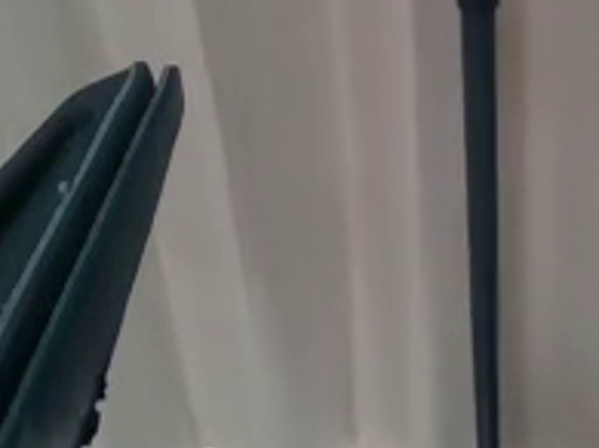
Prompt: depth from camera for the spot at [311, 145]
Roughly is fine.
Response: 92 cm

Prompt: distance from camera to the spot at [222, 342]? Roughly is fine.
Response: 111 cm

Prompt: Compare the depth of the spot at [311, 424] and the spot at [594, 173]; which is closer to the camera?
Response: The spot at [594, 173]

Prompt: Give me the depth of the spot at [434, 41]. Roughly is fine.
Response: 81 cm

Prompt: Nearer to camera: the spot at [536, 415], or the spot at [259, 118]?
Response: The spot at [259, 118]

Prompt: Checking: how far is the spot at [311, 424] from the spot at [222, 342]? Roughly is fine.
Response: 16 cm

